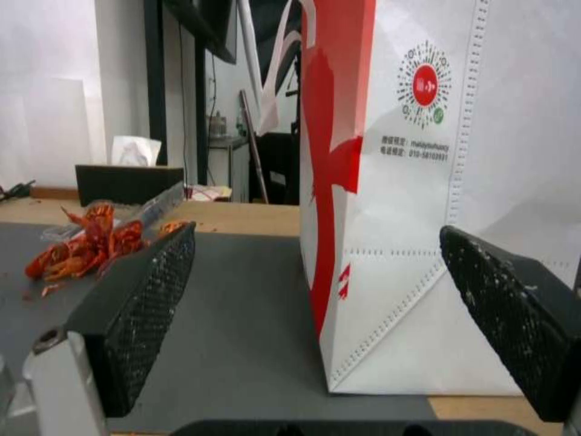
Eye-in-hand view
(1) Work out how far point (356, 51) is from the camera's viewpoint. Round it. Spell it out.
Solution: twenty-one centimetres
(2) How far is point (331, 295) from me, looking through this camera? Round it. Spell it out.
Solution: twenty-five centimetres
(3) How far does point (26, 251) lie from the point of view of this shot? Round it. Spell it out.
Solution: forty-eight centimetres
